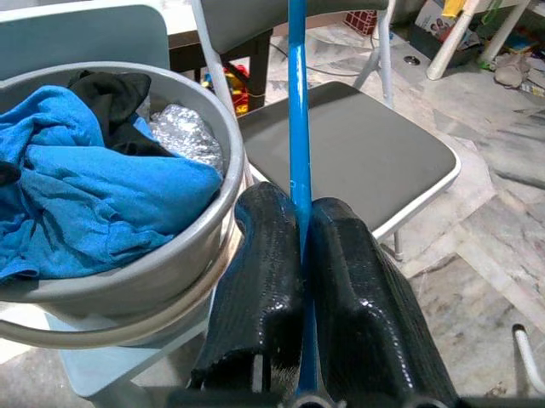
Now determine: the spot at (128, 246) or the spot at (383, 51), which is farther from the camera?
=> spot at (383, 51)
distance camera the spot at (85, 253)
Measure in inches.
=> 11.0
Need the camera-distance difference: the spot at (417, 258) minus the spot at (327, 247). Measure in inches.
=> 38.8
Could you work out the distance between the spot at (128, 246) and the spot at (75, 87)? Measure in inches.
=> 8.9
Distance of the spot at (155, 27) from the lens? Measure in inches.
=> 20.4
Length of the straight line joining the spot at (383, 51) and the spot at (417, 258)? Measure in inches.
=> 24.5
From the camera, how far is the spot at (75, 87)? Measure in inches.
=> 15.3
